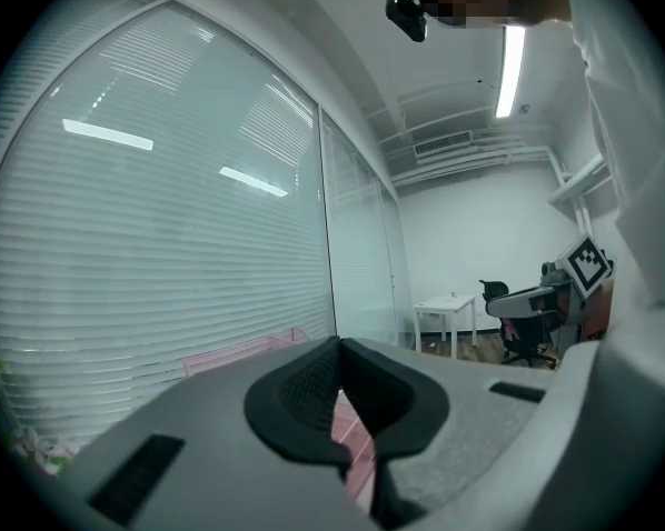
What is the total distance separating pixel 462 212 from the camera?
2.34 m

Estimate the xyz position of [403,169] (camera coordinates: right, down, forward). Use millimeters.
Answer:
(1269, -1741, 2620)

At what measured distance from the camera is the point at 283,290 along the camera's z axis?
1.781 feet

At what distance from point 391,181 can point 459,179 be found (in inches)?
50.45

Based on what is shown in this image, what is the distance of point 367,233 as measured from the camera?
4.140 ft

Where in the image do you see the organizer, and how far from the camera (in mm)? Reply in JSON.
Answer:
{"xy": [247, 353], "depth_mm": 390}

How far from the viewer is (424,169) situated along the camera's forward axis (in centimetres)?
239.4

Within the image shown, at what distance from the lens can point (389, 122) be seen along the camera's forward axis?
78.25 inches

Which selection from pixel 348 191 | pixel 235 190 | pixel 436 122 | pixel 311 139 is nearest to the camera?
pixel 235 190

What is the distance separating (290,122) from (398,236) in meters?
2.10

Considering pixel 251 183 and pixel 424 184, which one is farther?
pixel 424 184

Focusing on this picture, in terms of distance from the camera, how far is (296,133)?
68.5cm

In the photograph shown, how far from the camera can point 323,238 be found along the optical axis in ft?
2.53

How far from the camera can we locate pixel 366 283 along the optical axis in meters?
1.11

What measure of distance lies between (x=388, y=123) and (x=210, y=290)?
3.00m

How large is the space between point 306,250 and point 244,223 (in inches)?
10.68

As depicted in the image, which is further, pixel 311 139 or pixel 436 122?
pixel 436 122

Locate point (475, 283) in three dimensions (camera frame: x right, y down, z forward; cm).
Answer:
(232.5, 31.9, 222.0)
